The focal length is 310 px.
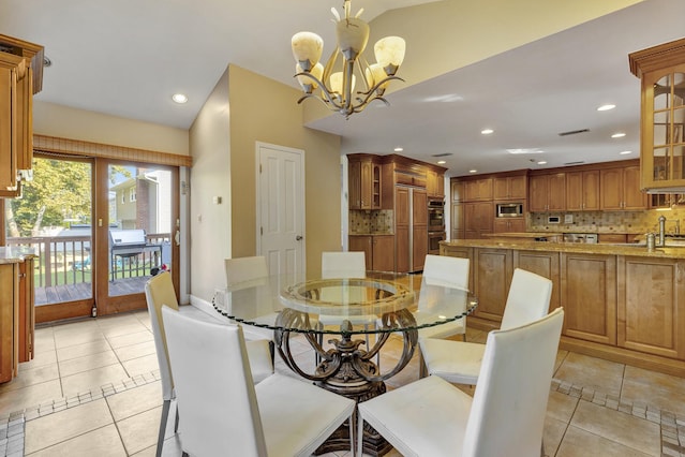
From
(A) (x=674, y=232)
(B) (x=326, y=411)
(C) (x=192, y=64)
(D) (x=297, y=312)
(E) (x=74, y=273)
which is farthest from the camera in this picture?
(A) (x=674, y=232)

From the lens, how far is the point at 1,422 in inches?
71.4

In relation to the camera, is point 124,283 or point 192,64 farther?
point 124,283

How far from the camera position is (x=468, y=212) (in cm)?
810

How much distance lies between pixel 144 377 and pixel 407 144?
4.34 m

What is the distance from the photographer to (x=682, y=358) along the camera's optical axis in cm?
229

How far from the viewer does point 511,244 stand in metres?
3.38

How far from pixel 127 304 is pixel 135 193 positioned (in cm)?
141

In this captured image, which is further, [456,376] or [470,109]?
[470,109]

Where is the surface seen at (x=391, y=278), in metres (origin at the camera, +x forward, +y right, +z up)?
(2.46, 0.39, -0.39)

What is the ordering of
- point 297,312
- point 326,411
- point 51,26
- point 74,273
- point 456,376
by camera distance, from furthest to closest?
point 74,273 → point 51,26 → point 297,312 → point 456,376 → point 326,411

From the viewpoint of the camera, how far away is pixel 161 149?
4.12 m

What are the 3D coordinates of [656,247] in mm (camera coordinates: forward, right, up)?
(2844, 2844, -169)

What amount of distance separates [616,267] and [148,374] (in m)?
3.79

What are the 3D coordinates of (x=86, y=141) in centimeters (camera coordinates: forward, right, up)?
(359, -291, 100)

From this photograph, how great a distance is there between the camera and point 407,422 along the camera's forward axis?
43.7 inches

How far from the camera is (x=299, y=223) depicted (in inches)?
149

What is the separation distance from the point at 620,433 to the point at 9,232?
17.4ft

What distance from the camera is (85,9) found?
245 centimetres

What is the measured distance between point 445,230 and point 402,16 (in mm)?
5362

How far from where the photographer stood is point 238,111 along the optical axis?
3.22 metres

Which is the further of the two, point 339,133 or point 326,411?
point 339,133

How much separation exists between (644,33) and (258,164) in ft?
10.4
